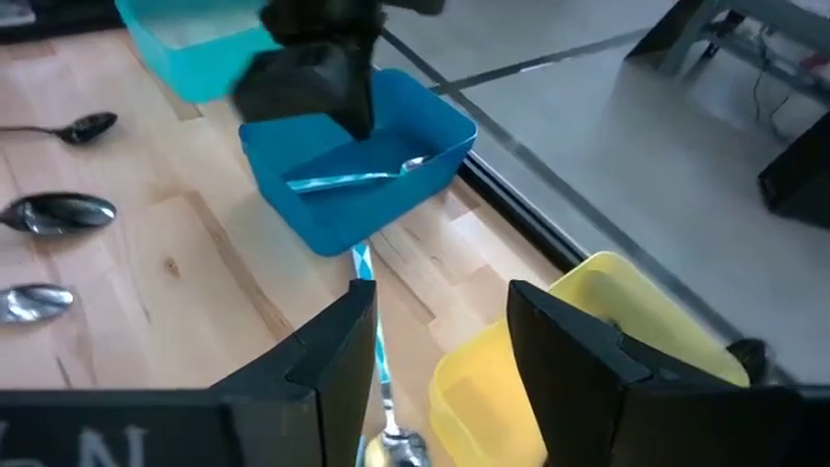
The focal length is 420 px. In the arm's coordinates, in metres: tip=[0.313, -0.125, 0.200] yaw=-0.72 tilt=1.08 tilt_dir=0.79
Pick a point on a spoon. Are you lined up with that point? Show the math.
Spoon: pixel (47, 214)
Going straight down, the gripper lands: below the picture
Error right in the picture: about -0.278 m
Error up in the picture: about 0.162 m
Picture right, in the arm's axes = (cos(yaw), sin(yaw)) = (cos(-0.72), sin(-0.72)) = (0.752, -0.659)
Picture up, in the arm's axes = (-sin(yaw), cos(yaw)) = (0.659, 0.752)
Move = error right * picture right + error up * picture up = -0.278 * (0.752, -0.659) + 0.162 * (0.659, 0.752) = (-0.102, 0.305) m
Target = tip + move = (0.313, -0.125) + (-0.102, 0.305) = (0.211, 0.180) m
Distance to move = sqrt((-0.102)^2 + 0.305^2) = 0.322 m
Lined up (within 0.02 m)? 0.322 >= 0.02, so no
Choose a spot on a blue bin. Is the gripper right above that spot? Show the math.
Blue bin: pixel (298, 148)
Going straight down, the gripper lands: below the picture
Error right in the picture: about -0.102 m
Error up in the picture: about 0.265 m
Picture right, in the arm's axes = (cos(yaw), sin(yaw)) = (cos(-0.72), sin(-0.72)) = (0.752, -0.659)
Picture up, in the arm's axes = (-sin(yaw), cos(yaw)) = (0.659, 0.752)
Move = error right * picture right + error up * picture up = -0.102 * (0.752, -0.659) + 0.265 * (0.659, 0.752) = (0.098, 0.266) m
Target = tip + move = (0.313, -0.125) + (0.098, 0.266) = (0.411, 0.141) m
Distance to move = sqrt(0.098^2 + 0.266^2) = 0.283 m
Lined up (within 0.02 m)? 0.283 >= 0.02, so no
